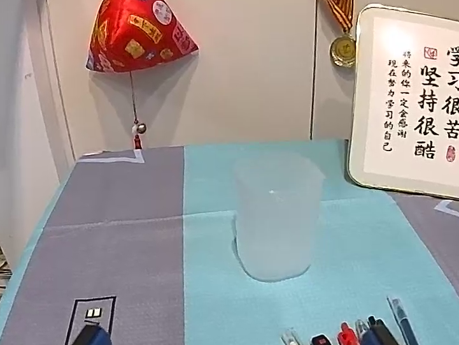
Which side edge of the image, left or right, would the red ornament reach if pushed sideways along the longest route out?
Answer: right
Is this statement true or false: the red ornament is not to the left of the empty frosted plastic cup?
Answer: false
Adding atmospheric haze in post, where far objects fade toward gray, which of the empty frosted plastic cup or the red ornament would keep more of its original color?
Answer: the empty frosted plastic cup
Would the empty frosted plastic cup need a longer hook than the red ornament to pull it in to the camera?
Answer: no
